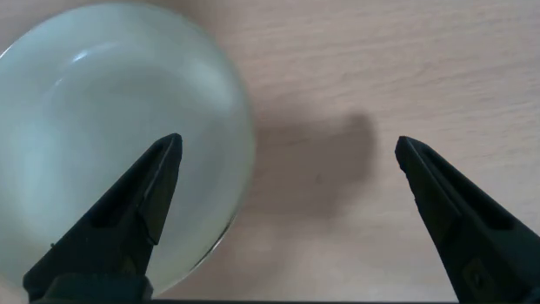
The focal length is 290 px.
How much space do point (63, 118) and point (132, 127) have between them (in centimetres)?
4.3

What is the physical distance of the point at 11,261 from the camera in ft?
0.527

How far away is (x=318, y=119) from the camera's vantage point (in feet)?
0.540

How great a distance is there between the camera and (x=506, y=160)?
0.155 meters

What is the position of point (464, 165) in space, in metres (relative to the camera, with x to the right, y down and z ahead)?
(0.107, 0.008, 0.156)

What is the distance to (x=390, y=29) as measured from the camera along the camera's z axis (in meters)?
0.165

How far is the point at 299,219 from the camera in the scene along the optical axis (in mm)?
162

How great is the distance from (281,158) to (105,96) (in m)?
0.112

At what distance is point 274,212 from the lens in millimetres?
163

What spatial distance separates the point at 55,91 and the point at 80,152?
0.040 meters

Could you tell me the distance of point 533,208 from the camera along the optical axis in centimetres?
15.1

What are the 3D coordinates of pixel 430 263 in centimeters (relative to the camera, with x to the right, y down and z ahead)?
(8.7, 6.0, 15.3)

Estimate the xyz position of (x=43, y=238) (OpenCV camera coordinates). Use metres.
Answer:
(-0.135, 0.052, 0.170)

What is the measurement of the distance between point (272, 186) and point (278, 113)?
4.3 centimetres

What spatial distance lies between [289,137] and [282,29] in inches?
2.57

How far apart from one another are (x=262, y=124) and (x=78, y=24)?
0.118 m

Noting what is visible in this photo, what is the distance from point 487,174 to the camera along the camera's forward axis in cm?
15.5

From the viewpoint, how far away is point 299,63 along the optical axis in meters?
0.168
